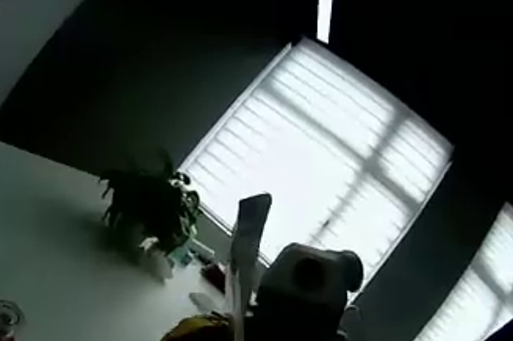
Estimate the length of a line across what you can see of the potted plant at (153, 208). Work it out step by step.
Real size ~ 35.9 cm
Endpoints: (116, 169), (185, 242)
Apparent size = sqrt((185 - 116)**2 + (242 - 169)**2) = 100 px
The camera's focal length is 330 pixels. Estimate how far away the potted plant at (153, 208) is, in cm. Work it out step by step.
Distance from the camera = focal length * real size / apparent size = 330 * 35.9 / 100 = 118.5 cm
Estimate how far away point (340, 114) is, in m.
2.592
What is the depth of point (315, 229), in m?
2.564
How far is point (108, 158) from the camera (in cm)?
281.2
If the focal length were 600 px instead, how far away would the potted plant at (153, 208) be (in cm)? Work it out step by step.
Distance from the camera = focal length * real size / apparent size = 600 * 35.9 / 100 = 215.4 cm
